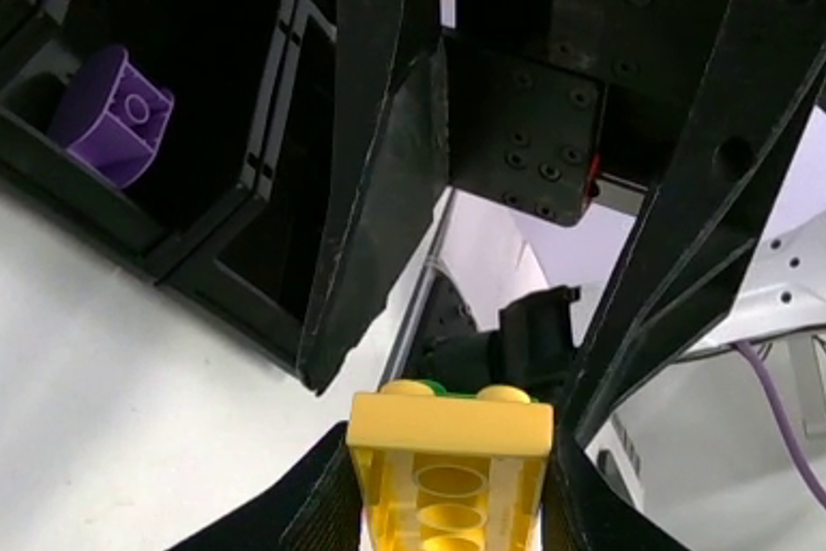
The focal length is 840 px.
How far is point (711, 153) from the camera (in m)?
0.16
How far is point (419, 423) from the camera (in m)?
0.13
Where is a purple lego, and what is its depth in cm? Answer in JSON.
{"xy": [110, 121], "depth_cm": 37.0}
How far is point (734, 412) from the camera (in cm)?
121.1
